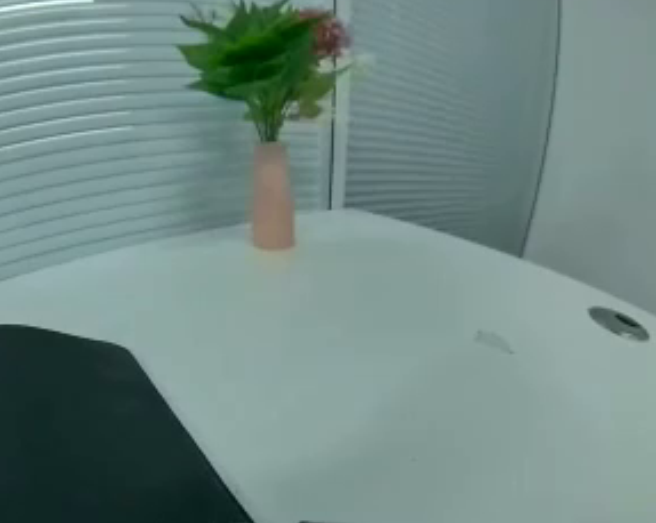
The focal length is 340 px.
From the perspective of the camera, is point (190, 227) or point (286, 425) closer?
point (286, 425)

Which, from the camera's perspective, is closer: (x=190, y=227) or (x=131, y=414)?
(x=131, y=414)

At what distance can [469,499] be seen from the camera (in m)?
0.13

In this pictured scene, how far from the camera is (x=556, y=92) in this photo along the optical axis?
130.6cm

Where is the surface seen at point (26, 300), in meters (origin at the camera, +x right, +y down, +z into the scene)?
(-0.343, 0.027, 0.309)

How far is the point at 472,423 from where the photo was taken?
178 mm

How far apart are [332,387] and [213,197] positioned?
1.474 ft

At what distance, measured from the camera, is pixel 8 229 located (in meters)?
0.37

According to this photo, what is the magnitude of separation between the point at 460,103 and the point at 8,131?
98.6cm

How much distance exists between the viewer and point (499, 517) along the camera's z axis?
0.12 meters

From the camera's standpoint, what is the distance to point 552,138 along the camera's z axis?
1356 millimetres

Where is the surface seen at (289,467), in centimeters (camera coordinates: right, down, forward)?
(-1.7, 9.7, 14.4)

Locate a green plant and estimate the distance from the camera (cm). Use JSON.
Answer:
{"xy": [261, 60], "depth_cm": 32.6}

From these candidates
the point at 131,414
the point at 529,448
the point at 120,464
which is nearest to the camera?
the point at 120,464

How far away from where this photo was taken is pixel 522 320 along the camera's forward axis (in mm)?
303

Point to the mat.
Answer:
[44,448]

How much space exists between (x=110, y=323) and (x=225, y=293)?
111 millimetres

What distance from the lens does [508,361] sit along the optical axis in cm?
23.9

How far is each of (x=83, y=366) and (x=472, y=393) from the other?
9.36 inches
